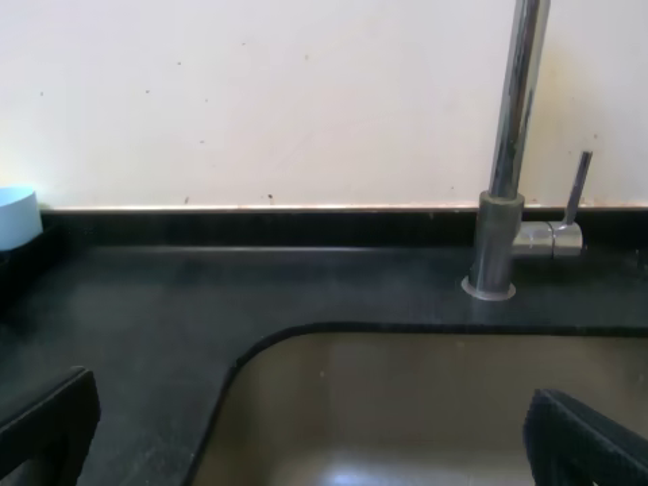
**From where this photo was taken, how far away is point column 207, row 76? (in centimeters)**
46.2 centimeters.

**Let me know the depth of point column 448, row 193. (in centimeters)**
50.0 centimeters.

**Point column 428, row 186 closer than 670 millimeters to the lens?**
Yep.

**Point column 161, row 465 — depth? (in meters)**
0.264 meters.

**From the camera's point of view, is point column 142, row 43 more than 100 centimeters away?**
Nope.

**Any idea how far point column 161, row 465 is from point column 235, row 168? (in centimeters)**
32.3 centimeters.

